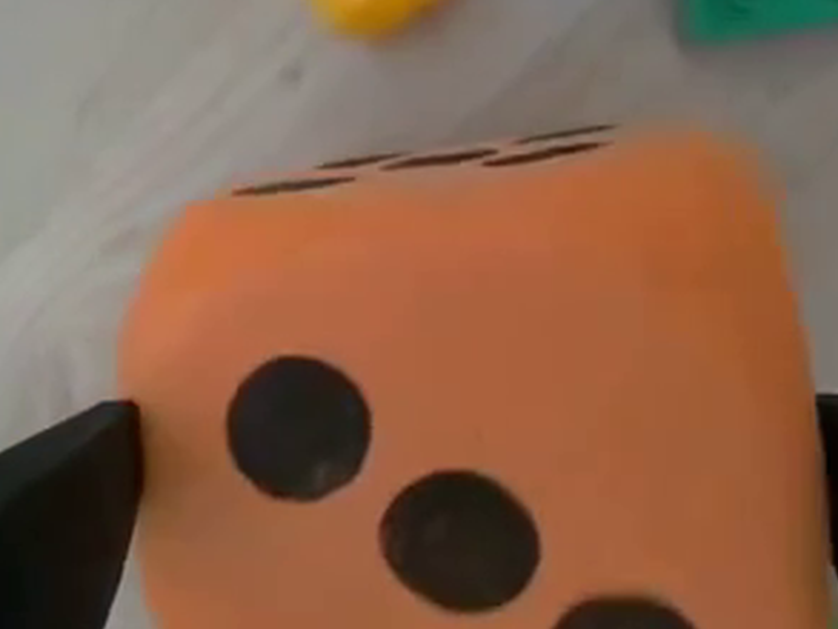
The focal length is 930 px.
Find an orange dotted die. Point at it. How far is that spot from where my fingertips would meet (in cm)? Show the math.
Where the fingertips would meet: at (462, 428), depth ≈ 11.0 cm
Orange dotted die: at (473, 490), depth ≈ 10.0 cm
Forward = object depth − fingertip depth = 10.0 − 11.0 = -1.0 cm
Right of the fingertips ≈ 0.0 cm
Down from the fingertips ≈ 0.5 cm
Straight-line distance = √(forward² + right² + down²) = √((-1.0)² + 0.0² + 0.5²) = 1.1 cm
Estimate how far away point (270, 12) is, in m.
0.173
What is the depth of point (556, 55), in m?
0.167
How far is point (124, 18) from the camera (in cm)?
17.8
